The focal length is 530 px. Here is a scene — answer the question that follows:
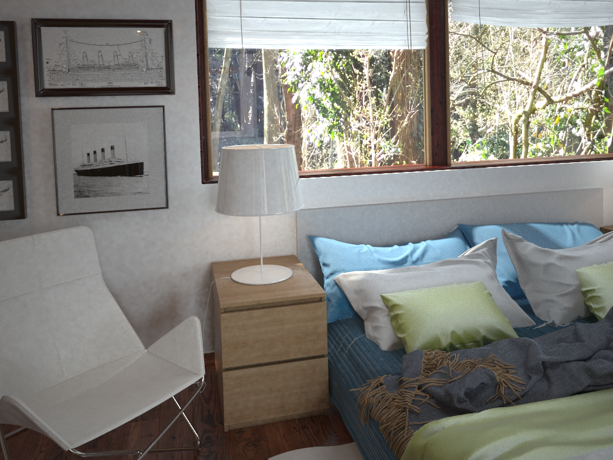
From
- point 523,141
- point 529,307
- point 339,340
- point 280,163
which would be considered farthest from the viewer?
point 523,141

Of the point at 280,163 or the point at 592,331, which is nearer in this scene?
the point at 592,331

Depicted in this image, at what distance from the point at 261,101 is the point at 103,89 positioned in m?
0.79

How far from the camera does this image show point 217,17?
8.50 feet

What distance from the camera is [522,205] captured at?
3058 millimetres

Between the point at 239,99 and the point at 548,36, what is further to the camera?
the point at 548,36

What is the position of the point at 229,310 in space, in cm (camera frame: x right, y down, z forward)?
(-30, 31, 218)

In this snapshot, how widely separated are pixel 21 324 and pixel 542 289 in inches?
85.8

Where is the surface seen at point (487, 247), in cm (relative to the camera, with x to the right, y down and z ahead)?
(88, 8, 264)

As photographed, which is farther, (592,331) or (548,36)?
(548,36)

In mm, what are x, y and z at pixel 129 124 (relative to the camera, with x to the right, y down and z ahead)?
(-840, -495, 2473)

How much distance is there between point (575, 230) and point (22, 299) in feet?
8.94

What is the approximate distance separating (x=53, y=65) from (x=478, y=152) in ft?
7.68

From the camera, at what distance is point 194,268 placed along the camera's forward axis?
8.97 feet

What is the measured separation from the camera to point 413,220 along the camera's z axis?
292 cm

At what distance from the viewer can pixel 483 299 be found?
2.24 metres

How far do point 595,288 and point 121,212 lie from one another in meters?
2.19

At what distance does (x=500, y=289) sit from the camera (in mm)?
2433

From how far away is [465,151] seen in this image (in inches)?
122

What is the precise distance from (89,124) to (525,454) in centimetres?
212

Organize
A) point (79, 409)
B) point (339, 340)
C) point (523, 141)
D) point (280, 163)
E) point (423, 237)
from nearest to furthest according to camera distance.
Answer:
point (79, 409), point (280, 163), point (339, 340), point (423, 237), point (523, 141)

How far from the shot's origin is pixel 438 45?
9.59ft

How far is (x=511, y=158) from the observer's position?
3186 millimetres
